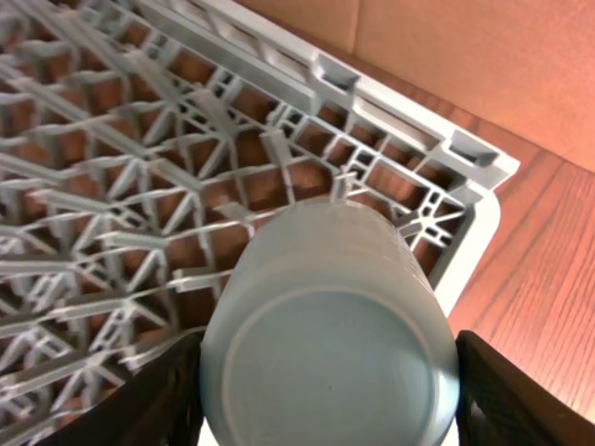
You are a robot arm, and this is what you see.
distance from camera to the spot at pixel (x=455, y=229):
311 millimetres
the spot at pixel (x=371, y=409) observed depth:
79 millimetres
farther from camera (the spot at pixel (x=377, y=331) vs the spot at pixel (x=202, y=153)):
The spot at pixel (x=202, y=153)
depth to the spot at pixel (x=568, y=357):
313 millimetres
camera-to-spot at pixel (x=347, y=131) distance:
323 millimetres
